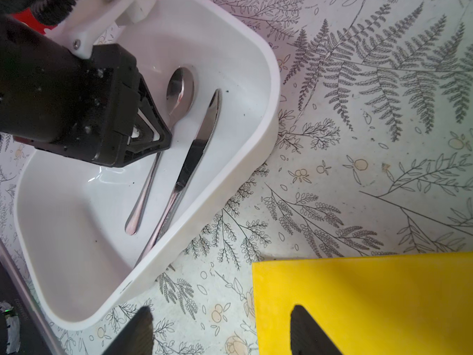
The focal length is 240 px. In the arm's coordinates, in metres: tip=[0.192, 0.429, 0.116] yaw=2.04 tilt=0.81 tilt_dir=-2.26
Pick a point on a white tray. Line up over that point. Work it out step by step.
White tray: pixel (75, 200)
Going straight down, the gripper lands at: (267, 288)
Gap right in the image ~ -0.212 m
Gap up in the image ~ 0.078 m
Image right, in the arm's axes = (cos(yaw), sin(yaw)) = (cos(2.04), sin(2.04)) = (-0.452, 0.892)
Image up, in the arm's axes = (-sin(yaw), cos(yaw)) = (-0.892, -0.452)
Move = gap right * image right + gap up * image up = -0.212 * (-0.452, 0.892) + 0.078 * (-0.892, -0.452) = (0.026, -0.224) m
Goal = tip + move = (0.192, 0.429) + (0.026, -0.224) = (0.218, 0.205) m
Length of the move = sqrt(0.026**2 + (-0.224)**2) = 0.226 m
Lined up before moving (within 0.02 m)? 0.226 >= 0.02, so no
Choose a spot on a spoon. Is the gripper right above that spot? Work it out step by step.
Spoon: pixel (181, 83)
Going straight down, the gripper lands at: (267, 288)
Gap right in the image ~ -0.071 m
Gap up in the image ~ 0.175 m
Image right, in the arm's axes = (cos(yaw), sin(yaw)) = (cos(2.04), sin(2.04)) = (-0.452, 0.892)
Image up, in the arm's axes = (-sin(yaw), cos(yaw)) = (-0.892, -0.452)
Move = gap right * image right + gap up * image up = -0.071 * (-0.452, 0.892) + 0.175 * (-0.892, -0.452) = (-0.124, -0.142) m
Goal = tip + move = (0.192, 0.429) + (-0.124, -0.142) = (0.068, 0.287) m
Length of the move = sqrt((-0.124)**2 + (-0.142)**2) = 0.189 m
Lined up (within 0.02 m)? 0.189 >= 0.02, so no
